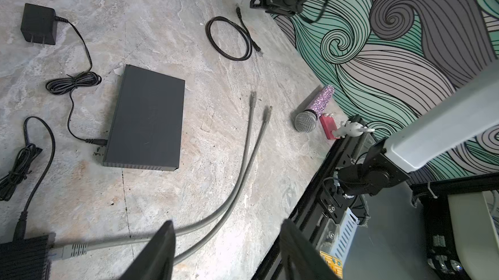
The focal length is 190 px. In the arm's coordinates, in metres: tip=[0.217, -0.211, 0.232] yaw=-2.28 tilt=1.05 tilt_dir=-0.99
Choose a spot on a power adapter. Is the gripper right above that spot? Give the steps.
Power adapter: at (40, 22)
Going straight down, the gripper lands at: (155, 233)
Gap right in the picture ~ -0.215 m
Gap up in the picture ~ 0.262 m
Picture right, in the arm's axes = (cos(yaw), sin(yaw)) = (cos(-2.28), sin(-2.28)) = (-0.651, -0.759)
Picture up, in the arm's axes = (-sin(yaw), cos(yaw)) = (0.759, -0.651)
Move = gap right * picture right + gap up * picture up = -0.215 * (-0.651, -0.759) + 0.262 * (0.759, -0.651) = (0.339, -0.007) m
Target = tip + move = (0.217, -0.211) + (0.339, -0.007) = (0.556, -0.218) m
Length of the move = sqrt(0.339**2 + (-0.007)**2) = 0.339 m
Lined up (within 0.02 m)? 0.339 >= 0.02, so no
